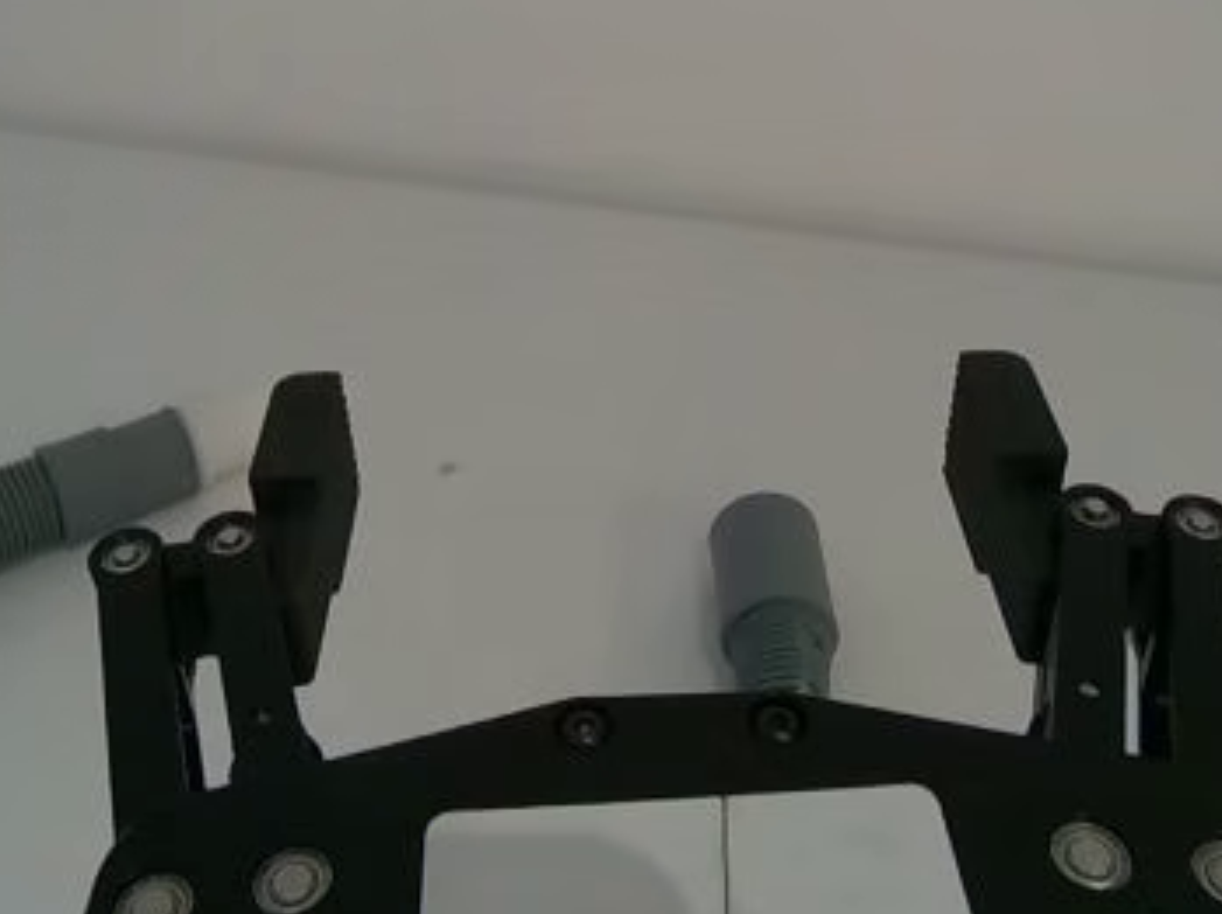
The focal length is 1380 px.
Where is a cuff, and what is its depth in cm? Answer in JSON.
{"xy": [768, 572], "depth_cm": 30.9}
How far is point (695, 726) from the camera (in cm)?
12.0
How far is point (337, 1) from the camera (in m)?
0.46
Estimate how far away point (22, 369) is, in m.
0.40
